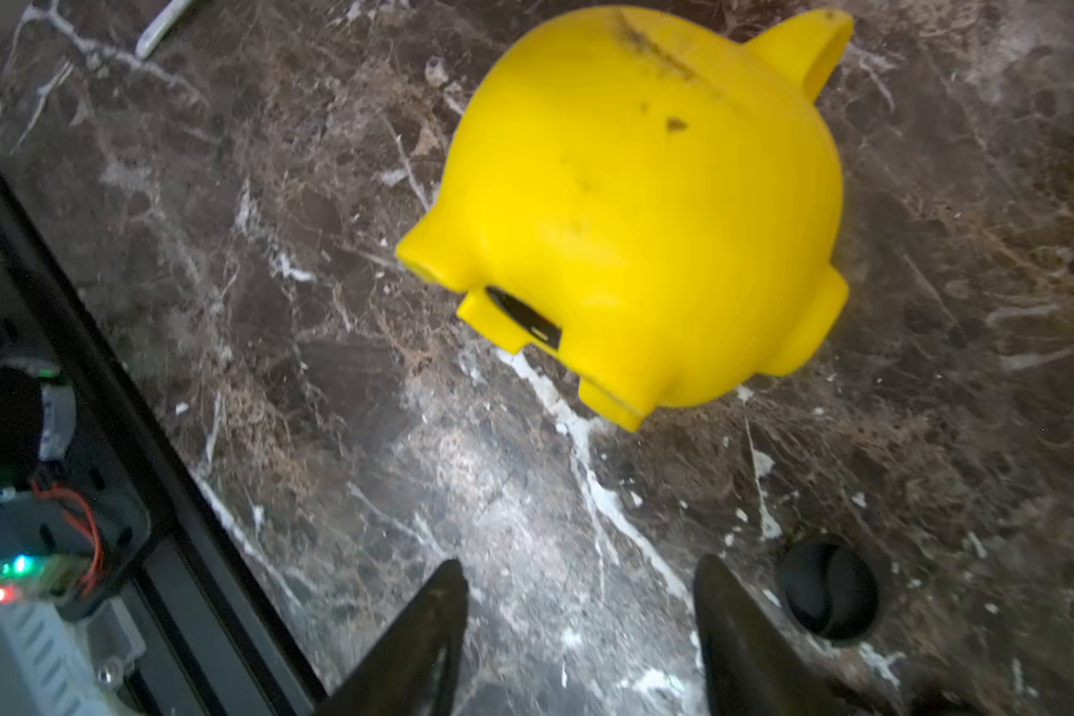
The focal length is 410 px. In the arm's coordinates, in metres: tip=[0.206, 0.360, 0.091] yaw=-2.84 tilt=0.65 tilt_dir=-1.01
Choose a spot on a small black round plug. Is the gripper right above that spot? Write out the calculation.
Small black round plug: pixel (828, 593)
Where the gripper would land: (617, 512)
Offset right in the picture ~ 0.079 m
Offset up in the picture ~ -0.023 m
Picture right, in the arm's axes = (cos(yaw), sin(yaw)) = (cos(-2.84), sin(-2.84)) = (-0.955, -0.297)
Picture up, in the arm's axes = (-sin(yaw), cos(yaw)) = (0.297, -0.955)
Move = offset right * picture right + offset up * picture up = 0.079 * (-0.955, -0.297) + (-0.023) * (0.297, -0.955) = (-0.082, -0.001) m
Target = tip + move = (0.206, 0.360) + (-0.082, -0.001) = (0.124, 0.359) m
Length of the move = sqrt((-0.082)**2 + (-0.001)**2) = 0.082 m
Lined up (within 0.02 m)? 0.082 >= 0.02, so no
